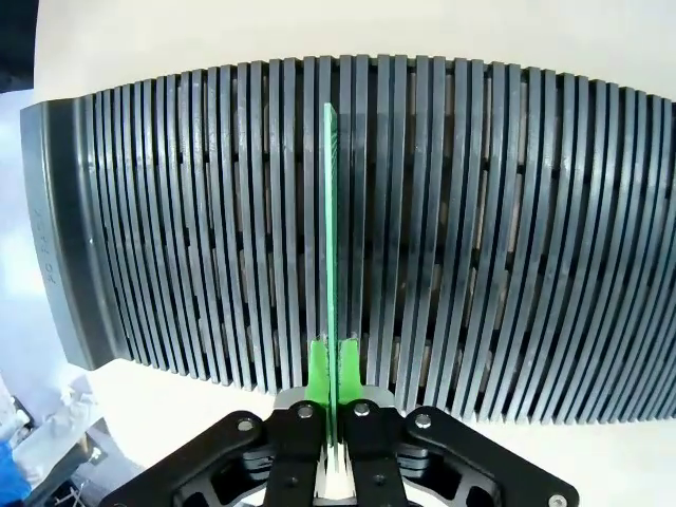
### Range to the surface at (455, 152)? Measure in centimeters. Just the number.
14.9

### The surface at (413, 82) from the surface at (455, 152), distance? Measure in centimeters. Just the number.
3.5

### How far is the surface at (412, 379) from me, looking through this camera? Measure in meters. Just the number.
0.188

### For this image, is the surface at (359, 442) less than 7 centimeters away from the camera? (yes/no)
no

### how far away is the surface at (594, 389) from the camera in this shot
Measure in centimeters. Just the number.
16.8

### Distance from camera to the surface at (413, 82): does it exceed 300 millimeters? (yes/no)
no

